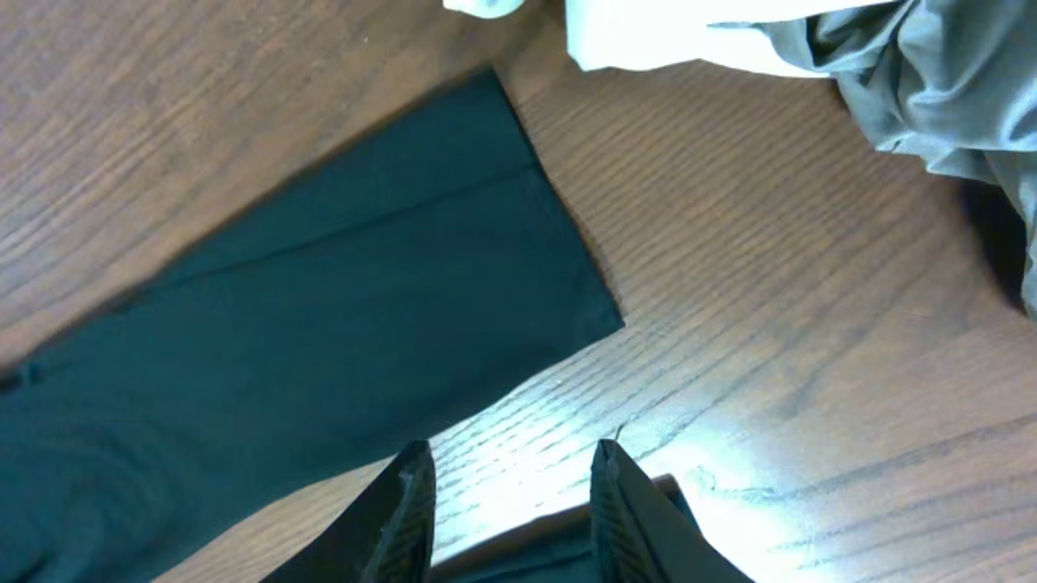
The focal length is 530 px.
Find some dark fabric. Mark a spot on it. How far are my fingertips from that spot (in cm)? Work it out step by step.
Where the fingertips would meet: pixel (512, 482), depth ~ 9.5 cm
Dark fabric: pixel (397, 289), depth ~ 24.5 cm
Forward = object depth - fingertip depth = 24.5 - 9.5 = 15.0 cm
Right of the fingertips ~ -5.4 cm
Down from the fingertips ~ -3.5 cm
Distance = sqrt(forward**2 + right**2 + down**2) = sqrt(15.0**2 + (-5.4)**2 + (-3.5)**2) = 16.3 cm
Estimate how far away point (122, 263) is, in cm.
26.1
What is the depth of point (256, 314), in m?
0.256
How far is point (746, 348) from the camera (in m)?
0.229
